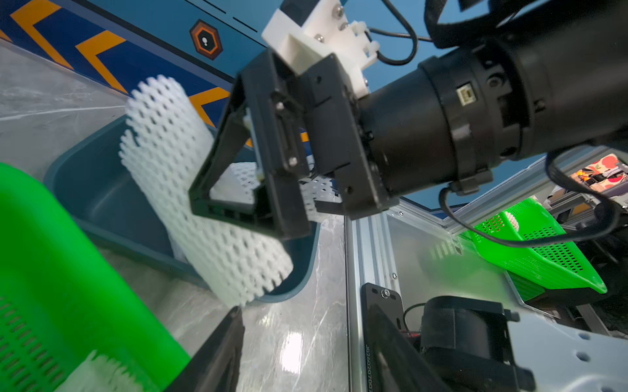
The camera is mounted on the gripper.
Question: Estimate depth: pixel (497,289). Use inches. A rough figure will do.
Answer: Around 20in.

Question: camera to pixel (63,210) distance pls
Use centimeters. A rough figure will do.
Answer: Around 14cm.

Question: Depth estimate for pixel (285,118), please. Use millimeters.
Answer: Around 84mm.

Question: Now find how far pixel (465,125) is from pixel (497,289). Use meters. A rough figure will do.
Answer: Around 0.60m.

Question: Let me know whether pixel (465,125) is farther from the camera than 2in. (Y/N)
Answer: Y.

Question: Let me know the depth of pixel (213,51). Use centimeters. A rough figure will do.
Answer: Around 33cm.

